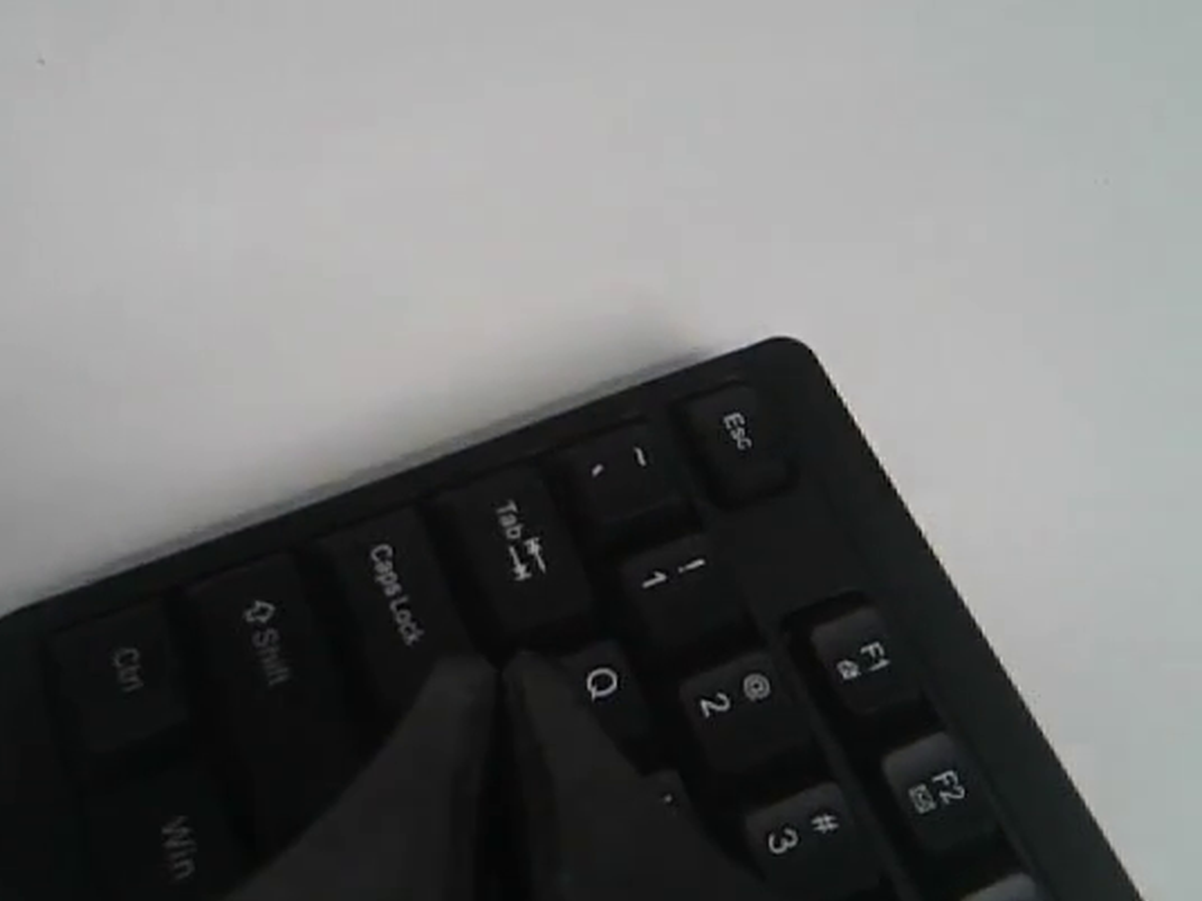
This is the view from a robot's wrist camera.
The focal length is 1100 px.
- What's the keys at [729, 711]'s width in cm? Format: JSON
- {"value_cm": 1.4}
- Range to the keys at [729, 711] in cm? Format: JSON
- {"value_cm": 15.1}
